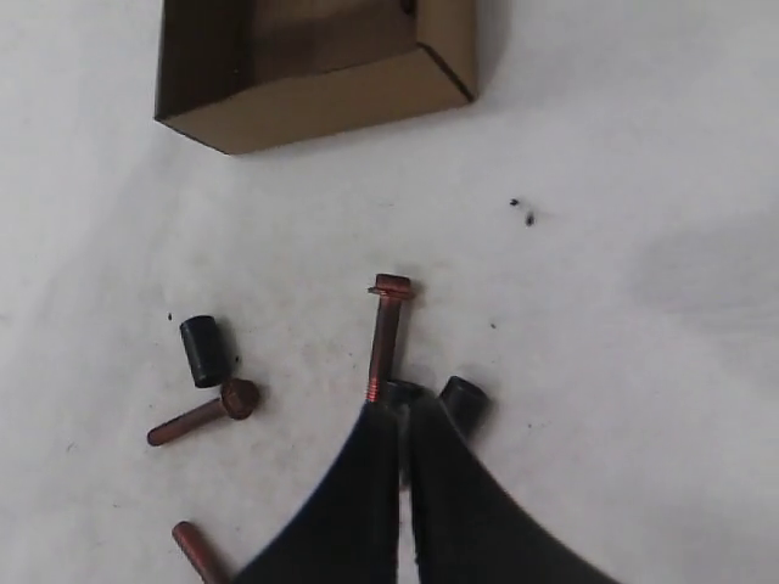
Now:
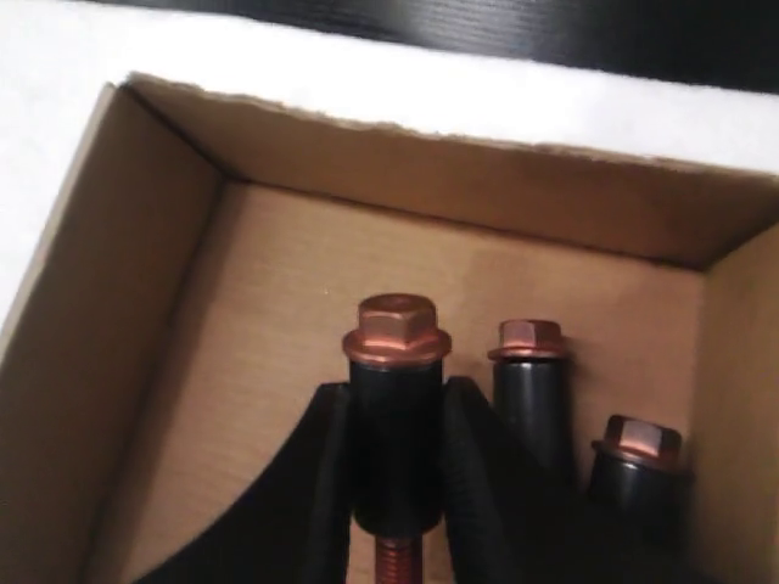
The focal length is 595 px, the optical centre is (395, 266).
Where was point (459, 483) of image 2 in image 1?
on the gripper
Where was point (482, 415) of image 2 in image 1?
on the gripper
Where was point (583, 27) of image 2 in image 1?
out of view
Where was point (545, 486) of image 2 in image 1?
on the gripper
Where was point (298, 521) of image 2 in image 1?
on the gripper
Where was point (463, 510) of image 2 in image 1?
on the gripper
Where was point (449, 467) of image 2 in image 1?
on the gripper
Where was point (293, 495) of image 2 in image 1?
on the gripper
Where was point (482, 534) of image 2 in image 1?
on the gripper
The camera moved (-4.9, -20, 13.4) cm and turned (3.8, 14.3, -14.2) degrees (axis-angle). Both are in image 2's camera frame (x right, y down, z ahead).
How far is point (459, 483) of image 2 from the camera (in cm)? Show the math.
Same point in image 1: it moves with the camera, so can't triangulate
Depth ~ 9.3 cm
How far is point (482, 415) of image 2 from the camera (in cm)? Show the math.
Same point in image 1: it moves with the camera, so can't triangulate
Depth ~ 10.3 cm
